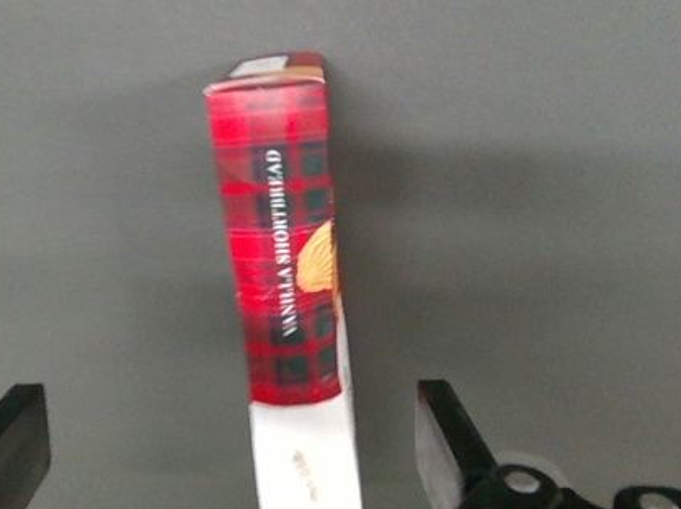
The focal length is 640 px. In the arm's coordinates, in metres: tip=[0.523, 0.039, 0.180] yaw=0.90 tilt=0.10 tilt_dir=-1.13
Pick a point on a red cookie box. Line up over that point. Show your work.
Red cookie box: pixel (286, 274)
Where the gripper would land: (248, 274)
Offset right in the image ≈ 0.014 m
Offset up in the image ≈ 0.001 m
Image right, in the arm's axes = (cos(yaw), sin(yaw)) = (cos(0.90), sin(0.90)) = (0.622, 0.783)
Image up, in the arm's axes = (-sin(yaw), cos(yaw)) = (-0.783, 0.622)
Move = offset right × image right + offset up × image up = 0.014 × (0.622, 0.783) + 0.001 × (-0.783, 0.622) = (0.008, 0.012) m
Target = tip + move = (0.523, 0.039) + (0.008, 0.012) = (0.531, 0.051) m
Length of the move = √(0.008² + 0.012²) = 0.014 m
Lined up before the move (within 0.02 m)? 0.014 < 0.02, so yes
